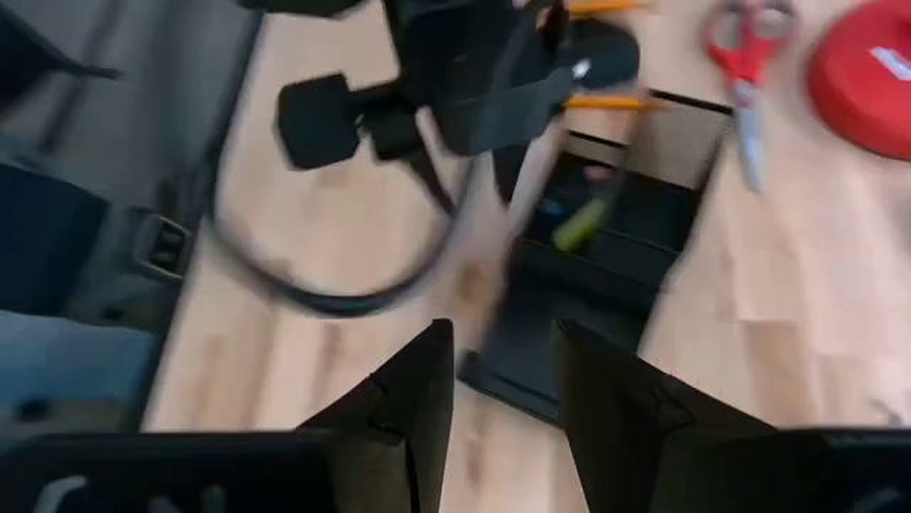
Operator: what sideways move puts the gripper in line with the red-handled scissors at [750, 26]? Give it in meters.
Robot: About 0.24 m right, I think.
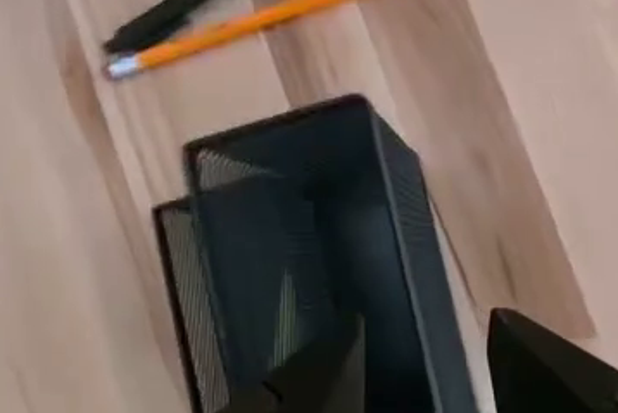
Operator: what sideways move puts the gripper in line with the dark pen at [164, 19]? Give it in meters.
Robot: About 0.11 m left, I think.
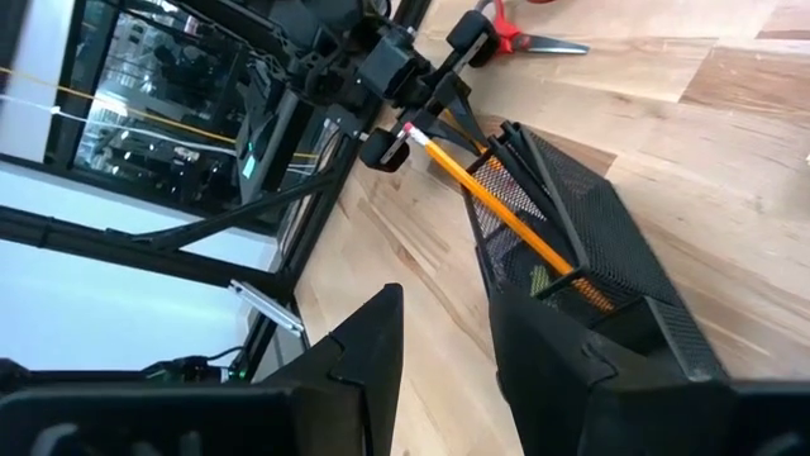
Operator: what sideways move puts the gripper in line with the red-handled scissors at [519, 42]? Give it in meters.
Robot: About 0.10 m right, I think.
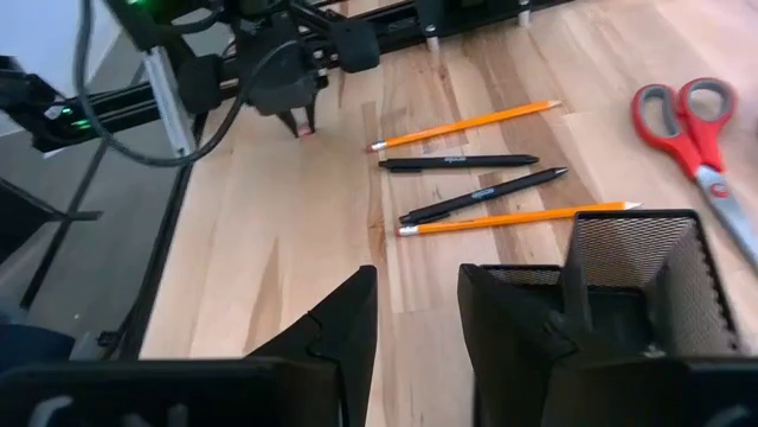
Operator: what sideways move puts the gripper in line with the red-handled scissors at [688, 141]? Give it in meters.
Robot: About 0.22 m right, I think.
